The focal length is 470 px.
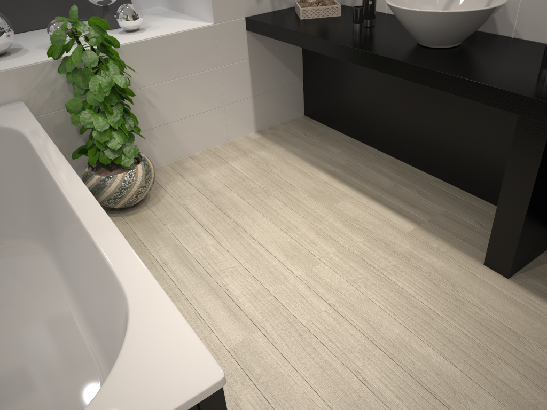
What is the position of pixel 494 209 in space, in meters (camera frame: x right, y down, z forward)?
(1.21, 0.11, 2.60)

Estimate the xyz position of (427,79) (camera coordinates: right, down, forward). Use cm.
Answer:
(69, -49, 212)

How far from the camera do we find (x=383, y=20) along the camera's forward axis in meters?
2.86

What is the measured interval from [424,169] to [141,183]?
1721 millimetres

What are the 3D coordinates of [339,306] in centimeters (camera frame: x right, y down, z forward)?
(29, 51, 207)

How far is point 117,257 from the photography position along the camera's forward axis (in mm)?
1381

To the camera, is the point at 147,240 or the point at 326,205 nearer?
the point at 147,240

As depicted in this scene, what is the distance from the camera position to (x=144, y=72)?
2.91 metres

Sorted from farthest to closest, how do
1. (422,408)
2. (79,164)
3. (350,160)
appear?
1. (350,160)
2. (79,164)
3. (422,408)

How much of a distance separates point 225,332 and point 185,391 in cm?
100

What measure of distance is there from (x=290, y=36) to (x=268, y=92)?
740 mm

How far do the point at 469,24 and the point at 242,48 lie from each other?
1568mm

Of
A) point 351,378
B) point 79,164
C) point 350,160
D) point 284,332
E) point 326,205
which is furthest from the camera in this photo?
point 350,160

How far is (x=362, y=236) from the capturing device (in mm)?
2466

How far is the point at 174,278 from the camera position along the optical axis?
228cm

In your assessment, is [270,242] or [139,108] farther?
[139,108]

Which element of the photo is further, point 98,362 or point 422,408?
point 98,362

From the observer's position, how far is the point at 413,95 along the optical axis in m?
2.83

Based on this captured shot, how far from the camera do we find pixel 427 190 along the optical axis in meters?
2.79

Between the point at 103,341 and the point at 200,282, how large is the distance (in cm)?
56

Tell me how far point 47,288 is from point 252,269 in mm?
964

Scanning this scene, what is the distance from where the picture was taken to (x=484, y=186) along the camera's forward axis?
104 inches

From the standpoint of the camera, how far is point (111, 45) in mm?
2442
